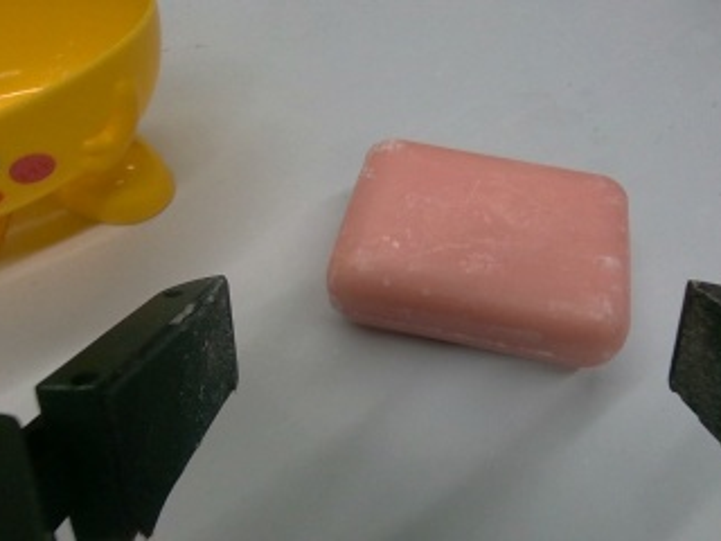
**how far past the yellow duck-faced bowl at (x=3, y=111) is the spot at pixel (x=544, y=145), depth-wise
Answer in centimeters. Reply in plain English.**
6.5 centimetres more distance.

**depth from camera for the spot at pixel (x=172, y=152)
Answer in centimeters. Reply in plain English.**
It's about 18.3 centimetres away.

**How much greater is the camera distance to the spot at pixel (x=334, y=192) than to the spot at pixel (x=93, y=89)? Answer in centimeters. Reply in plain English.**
by 4.7 centimetres

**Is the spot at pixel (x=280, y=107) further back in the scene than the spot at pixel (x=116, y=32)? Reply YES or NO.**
YES.

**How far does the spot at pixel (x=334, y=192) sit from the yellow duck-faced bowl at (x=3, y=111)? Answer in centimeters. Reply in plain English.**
They're about 9.0 centimetres apart.

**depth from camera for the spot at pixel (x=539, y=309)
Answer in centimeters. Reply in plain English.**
Somewhere near 11.4 centimetres.

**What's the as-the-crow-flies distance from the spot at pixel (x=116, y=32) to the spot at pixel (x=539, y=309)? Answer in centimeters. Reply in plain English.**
They're about 14.5 centimetres apart.

